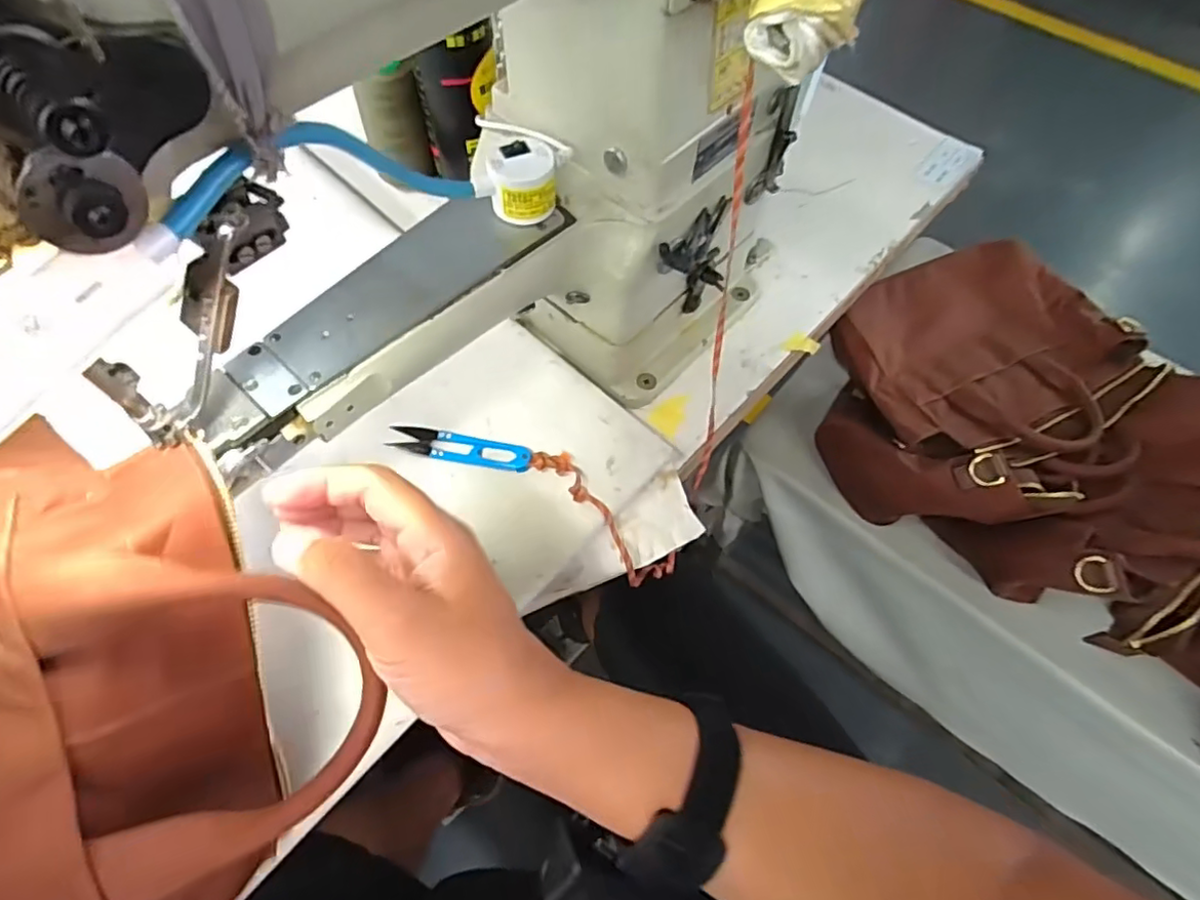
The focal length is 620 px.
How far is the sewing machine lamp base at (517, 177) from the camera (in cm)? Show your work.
Edge pixels: (521, 138), (521, 226)
Real size ≈ 4.9 cm
Size in the image = 226 − 138 = 88 px
Distance = focal length × real size ÷ size in the image = 620 × 4.9 ÷ 88 = 34.5 cm
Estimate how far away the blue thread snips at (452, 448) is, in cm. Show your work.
Edge pixels: (391, 429), (534, 455)
Real size ≈ 10.1 cm
Size in the image = √((534 − 391)² + (455 − 429)²) = 145 px
Distance = focal length × real size ÷ size in the image = 620 × 10.1 ÷ 145 = 43.2 cm
